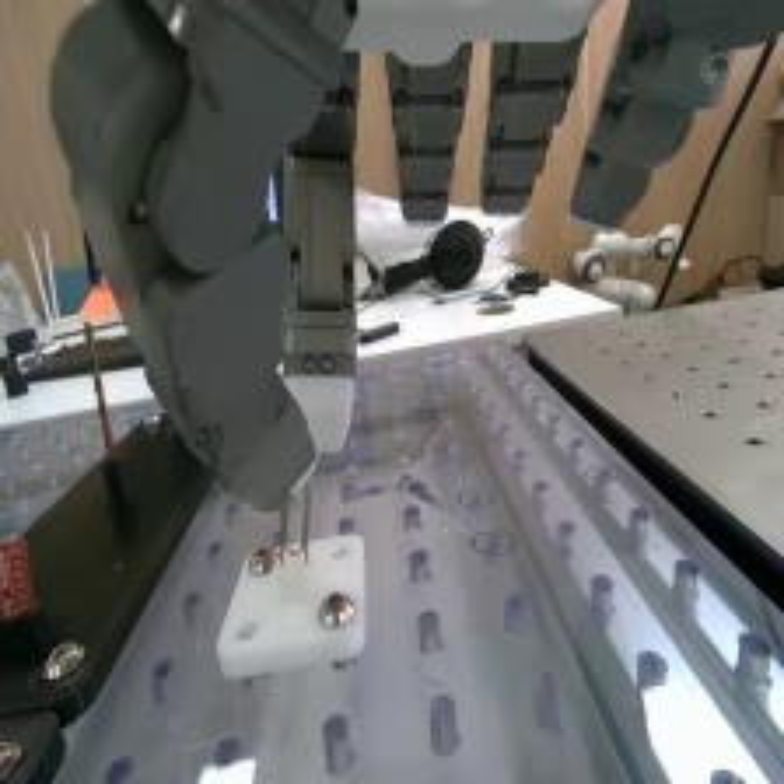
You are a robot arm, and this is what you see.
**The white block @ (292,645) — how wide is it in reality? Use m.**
0.039 m

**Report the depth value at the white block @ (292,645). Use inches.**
4.9 in

